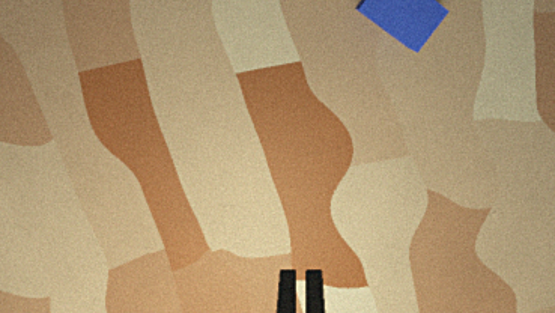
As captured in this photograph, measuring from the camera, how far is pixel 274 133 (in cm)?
34.6

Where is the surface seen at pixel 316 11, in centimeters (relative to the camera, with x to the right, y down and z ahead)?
(2.8, -10.4, 31.3)

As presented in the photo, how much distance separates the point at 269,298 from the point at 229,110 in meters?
0.173

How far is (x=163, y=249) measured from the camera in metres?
0.390

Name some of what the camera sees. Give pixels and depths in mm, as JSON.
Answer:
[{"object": "block", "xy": [402, 9], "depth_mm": 275}]

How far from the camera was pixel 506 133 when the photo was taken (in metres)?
0.329

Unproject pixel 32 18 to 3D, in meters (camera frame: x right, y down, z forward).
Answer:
(-0.179, -0.101, 0.334)

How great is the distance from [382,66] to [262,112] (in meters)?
0.097

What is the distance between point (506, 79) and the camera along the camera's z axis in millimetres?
316

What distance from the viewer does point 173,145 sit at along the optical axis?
35.7 cm

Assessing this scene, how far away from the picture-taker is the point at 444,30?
309 mm

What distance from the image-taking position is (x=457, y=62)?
12.41 inches

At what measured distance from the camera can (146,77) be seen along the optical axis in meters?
0.341
